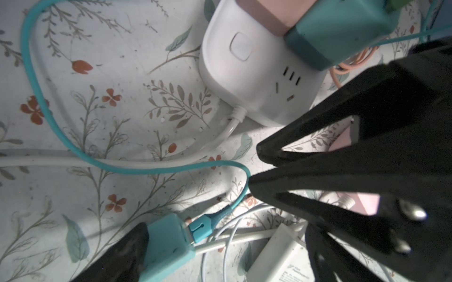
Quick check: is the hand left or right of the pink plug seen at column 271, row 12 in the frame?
Left
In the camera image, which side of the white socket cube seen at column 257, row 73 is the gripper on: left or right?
Left
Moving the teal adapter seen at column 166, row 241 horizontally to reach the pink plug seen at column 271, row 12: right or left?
Right
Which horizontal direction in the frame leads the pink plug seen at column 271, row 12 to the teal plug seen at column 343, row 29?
Right
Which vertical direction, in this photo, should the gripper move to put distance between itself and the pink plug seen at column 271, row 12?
Down
